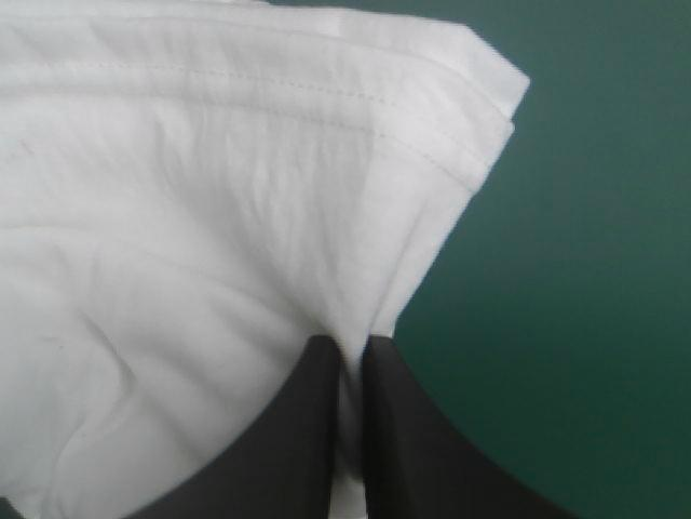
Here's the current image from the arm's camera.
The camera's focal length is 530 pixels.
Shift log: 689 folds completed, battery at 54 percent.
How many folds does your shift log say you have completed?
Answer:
The log says I have completed 689 folds.
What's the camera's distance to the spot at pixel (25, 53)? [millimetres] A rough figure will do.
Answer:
About 153 millimetres.
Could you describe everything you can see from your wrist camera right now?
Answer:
A piece of white fabric with stitched hems and soft creases fills the left side of the view. The tips of two dark gripper fingers meet at its edge near the bottom. The surface behind it is plain dark green.
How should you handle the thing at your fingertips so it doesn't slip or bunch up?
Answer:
Keep a firm pinch on the fabric and move it slowly so the folds stay in place.
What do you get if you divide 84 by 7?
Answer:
12
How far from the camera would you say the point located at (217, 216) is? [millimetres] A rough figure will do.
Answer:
About 150 millimetres.
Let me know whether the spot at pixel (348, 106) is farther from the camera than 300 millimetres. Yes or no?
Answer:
No.
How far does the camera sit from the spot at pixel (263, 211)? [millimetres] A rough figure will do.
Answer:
About 145 millimetres.
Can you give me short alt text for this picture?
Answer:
White fabric at dark gripper fingertips, green background
